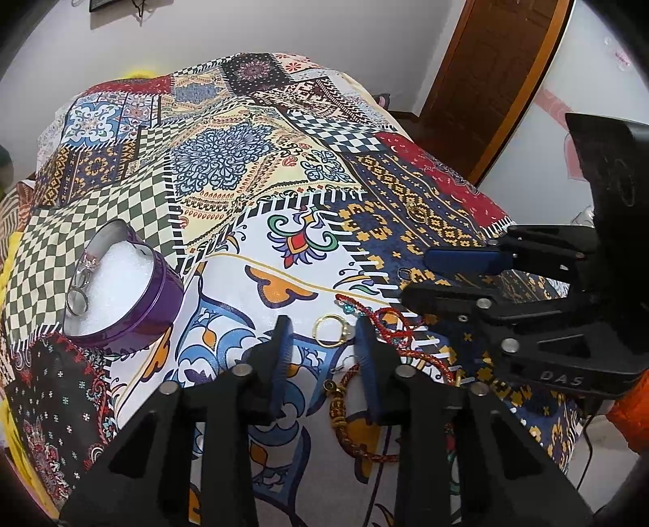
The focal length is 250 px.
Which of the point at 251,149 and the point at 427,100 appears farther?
the point at 427,100

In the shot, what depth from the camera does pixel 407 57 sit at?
130.2 cm

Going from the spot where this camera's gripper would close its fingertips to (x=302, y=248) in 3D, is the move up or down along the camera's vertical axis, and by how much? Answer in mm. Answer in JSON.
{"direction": "up", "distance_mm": 43}

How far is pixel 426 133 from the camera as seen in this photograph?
1.75m

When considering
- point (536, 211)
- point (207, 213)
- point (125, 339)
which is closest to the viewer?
point (125, 339)

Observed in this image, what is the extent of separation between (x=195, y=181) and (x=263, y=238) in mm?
118

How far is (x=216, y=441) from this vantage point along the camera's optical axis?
0.05 m

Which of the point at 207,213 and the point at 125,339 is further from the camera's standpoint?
the point at 207,213

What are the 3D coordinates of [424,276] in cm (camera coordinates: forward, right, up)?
(15.4, 6.4, -1.0)

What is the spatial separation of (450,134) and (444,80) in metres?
0.47

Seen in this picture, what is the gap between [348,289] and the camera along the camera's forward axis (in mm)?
139

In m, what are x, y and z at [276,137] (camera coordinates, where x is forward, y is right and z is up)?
(0.229, -0.050, 0.126)

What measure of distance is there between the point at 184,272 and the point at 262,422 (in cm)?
13.0

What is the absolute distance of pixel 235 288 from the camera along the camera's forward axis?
130 millimetres

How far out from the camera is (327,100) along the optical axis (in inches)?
18.37

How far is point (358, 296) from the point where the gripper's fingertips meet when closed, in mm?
25

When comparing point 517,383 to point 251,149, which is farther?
point 251,149

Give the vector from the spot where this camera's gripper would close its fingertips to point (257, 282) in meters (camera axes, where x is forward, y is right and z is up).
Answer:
(0.003, -0.037, 0.023)

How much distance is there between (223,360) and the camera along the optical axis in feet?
0.35

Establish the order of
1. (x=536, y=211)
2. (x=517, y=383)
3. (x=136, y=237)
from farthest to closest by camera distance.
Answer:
(x=536, y=211) > (x=136, y=237) > (x=517, y=383)

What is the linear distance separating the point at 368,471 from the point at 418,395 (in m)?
0.05

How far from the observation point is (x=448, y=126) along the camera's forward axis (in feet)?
4.98

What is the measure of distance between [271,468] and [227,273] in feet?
0.34

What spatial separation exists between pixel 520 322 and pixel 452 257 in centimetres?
7.0

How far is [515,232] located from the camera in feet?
0.44

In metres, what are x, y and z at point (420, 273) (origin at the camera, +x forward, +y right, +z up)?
(0.154, 0.062, -0.008)

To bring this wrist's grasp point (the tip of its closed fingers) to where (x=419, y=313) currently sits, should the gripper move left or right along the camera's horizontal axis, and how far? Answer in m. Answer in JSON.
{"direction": "right", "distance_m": 0.053}
